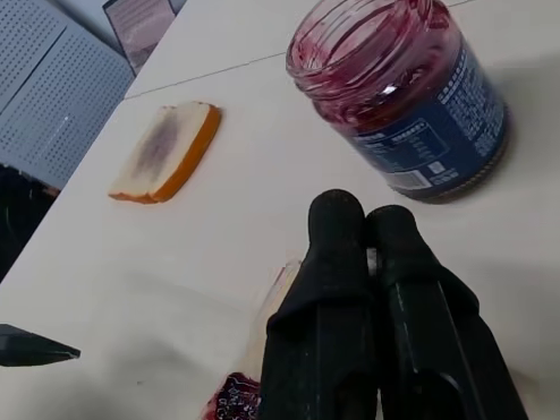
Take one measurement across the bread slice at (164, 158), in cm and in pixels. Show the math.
Real size ≈ 10.7 cm
Opposite edges: (138, 201), (199, 102)
Apparent size = √((199 - 138)² + (201 - 102)²) = 116 px
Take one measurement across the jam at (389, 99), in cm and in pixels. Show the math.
Real size ≈ 5.5 cm
Opposite edges: (344, 137), (463, 37)
Apparent size = √((463 - 344)² + (137 - 37)²) = 155 px
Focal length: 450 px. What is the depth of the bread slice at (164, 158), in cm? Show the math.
Depth = focal length · real size / apparent size = 450 · 10.7 / 116 = 41.5 cm
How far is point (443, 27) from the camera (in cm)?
15.1
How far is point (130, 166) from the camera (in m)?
0.451
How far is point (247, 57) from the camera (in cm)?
43.0
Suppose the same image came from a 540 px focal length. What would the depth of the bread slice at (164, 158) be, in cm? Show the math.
Depth = focal length · real size / apparent size = 540 · 10.7 / 116 = 49.8 cm
